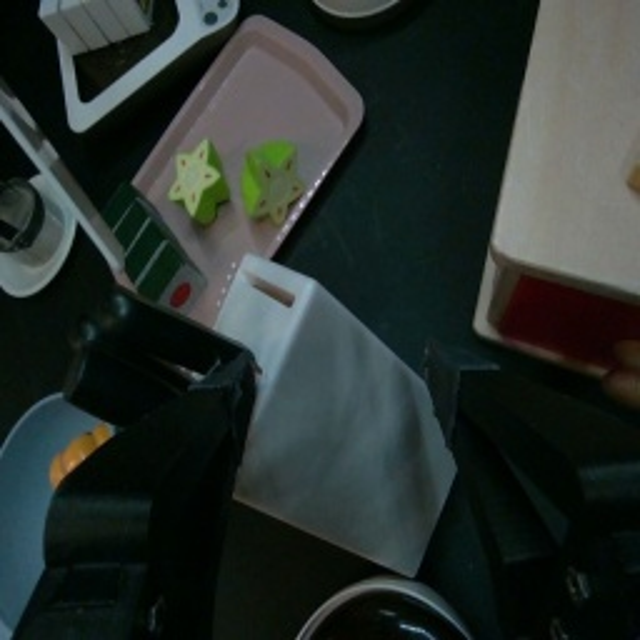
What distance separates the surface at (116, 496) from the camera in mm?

72

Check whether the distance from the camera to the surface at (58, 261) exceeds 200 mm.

yes

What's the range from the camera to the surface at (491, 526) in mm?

106

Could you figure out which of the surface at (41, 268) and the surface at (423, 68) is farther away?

surface at (41, 268)

